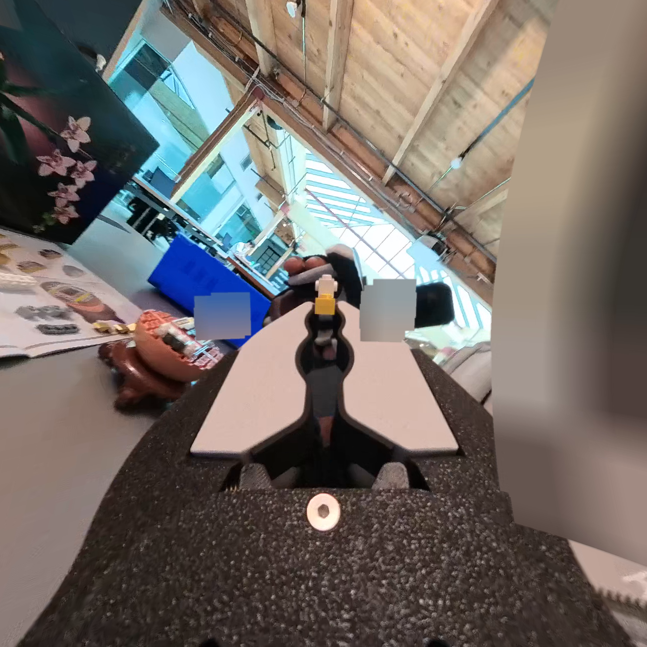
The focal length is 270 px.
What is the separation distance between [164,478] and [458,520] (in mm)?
60

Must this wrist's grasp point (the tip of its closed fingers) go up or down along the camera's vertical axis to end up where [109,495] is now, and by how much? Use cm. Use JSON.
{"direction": "down", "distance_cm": 4.5}

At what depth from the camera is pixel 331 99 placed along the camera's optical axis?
367.7 centimetres

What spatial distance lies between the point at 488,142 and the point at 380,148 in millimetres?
1670

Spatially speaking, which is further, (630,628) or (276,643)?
(630,628)

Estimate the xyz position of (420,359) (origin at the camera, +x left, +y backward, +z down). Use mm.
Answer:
(-32, -90, 12)

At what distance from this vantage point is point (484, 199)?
328.2 cm

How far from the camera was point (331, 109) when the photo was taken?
352.9cm

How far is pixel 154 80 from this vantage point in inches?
164.00

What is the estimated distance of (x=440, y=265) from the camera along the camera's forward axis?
3.98 m

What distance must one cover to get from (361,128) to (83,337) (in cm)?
484.8

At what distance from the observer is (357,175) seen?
14.239 feet

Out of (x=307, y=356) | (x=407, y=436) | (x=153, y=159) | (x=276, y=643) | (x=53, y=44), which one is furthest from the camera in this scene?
(x=153, y=159)

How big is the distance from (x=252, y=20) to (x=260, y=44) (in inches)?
8.74

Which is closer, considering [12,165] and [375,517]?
[375,517]

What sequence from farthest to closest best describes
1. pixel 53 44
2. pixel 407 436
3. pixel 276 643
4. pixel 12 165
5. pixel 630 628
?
1. pixel 12 165
2. pixel 53 44
3. pixel 630 628
4. pixel 407 436
5. pixel 276 643

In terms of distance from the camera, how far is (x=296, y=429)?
69 millimetres

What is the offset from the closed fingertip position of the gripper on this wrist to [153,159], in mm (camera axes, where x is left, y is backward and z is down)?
(2892, -4473, -2774)

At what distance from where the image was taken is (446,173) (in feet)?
11.83

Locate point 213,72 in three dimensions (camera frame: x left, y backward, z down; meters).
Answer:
(1.829, -4.526, -4.183)

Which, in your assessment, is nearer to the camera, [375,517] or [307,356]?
[375,517]

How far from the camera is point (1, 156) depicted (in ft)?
0.84

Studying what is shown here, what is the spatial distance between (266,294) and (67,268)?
5.315ft

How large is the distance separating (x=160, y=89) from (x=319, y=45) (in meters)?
2.69

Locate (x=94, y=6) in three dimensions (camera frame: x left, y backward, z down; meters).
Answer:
(0.294, -0.348, -0.406)

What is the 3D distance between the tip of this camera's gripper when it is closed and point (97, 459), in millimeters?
156

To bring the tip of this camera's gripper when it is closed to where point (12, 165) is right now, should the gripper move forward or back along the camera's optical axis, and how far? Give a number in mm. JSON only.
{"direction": "forward", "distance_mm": 123}
